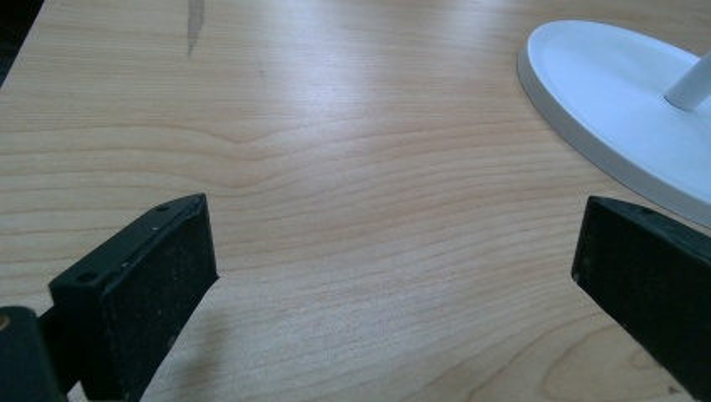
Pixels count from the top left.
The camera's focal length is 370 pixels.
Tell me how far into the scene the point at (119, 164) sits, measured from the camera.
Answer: 5.4in
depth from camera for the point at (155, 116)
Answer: 6.1in
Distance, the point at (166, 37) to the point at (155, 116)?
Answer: 2.6in
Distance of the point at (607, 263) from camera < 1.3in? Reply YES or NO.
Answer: NO
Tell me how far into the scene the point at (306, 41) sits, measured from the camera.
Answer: 8.6in
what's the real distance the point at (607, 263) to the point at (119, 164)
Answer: 6.3in
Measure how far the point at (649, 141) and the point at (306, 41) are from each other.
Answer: 8.1in
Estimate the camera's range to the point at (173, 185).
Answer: 5.3in
